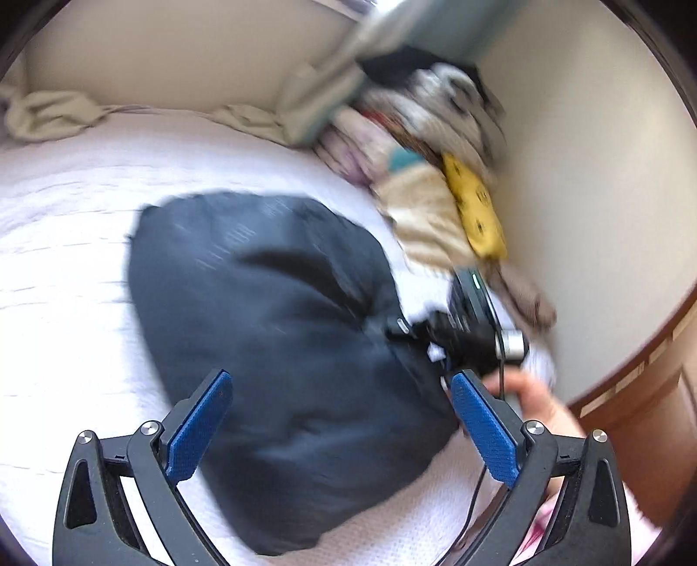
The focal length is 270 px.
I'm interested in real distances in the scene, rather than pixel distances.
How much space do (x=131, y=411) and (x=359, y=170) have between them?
704 mm

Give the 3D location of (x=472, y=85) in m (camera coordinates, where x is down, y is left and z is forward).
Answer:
(-0.548, -0.348, 0.472)

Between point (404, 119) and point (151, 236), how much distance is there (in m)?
0.657

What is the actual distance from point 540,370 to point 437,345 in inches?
21.36

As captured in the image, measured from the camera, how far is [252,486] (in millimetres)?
132

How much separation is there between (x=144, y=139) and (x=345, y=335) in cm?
63.4

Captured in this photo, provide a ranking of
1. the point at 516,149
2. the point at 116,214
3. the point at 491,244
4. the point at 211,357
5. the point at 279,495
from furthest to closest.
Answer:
1. the point at 516,149
2. the point at 491,244
3. the point at 116,214
4. the point at 211,357
5. the point at 279,495

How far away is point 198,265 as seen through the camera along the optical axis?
18.8 cm

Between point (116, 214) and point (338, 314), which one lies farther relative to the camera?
point (116, 214)

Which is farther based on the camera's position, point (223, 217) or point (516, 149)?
point (516, 149)

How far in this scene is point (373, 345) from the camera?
0.727ft

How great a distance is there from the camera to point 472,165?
0.686 metres

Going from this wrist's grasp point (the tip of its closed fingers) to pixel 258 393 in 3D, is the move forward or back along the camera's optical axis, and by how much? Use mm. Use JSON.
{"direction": "forward", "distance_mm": 27}

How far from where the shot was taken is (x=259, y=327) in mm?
177

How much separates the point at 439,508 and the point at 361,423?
18.7cm

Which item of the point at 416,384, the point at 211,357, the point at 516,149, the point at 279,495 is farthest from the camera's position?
the point at 516,149

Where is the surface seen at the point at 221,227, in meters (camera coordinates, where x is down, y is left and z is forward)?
(-0.059, 0.105, 0.215)

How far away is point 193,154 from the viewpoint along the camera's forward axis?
1.509ft

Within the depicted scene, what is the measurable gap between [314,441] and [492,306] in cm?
21.5

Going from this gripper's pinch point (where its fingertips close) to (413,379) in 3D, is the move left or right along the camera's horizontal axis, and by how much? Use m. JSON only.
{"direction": "right", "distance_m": 0.064}

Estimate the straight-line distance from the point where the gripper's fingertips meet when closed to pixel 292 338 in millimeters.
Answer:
63

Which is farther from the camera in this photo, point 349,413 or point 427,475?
point 427,475

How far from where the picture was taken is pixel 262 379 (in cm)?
16.3

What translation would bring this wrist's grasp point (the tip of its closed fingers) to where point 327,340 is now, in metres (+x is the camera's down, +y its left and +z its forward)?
(0.000, 0.009, 0.068)

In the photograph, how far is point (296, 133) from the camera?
0.673 meters

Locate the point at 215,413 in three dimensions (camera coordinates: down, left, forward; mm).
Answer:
(47, 49, 90)

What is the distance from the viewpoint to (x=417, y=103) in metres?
0.549
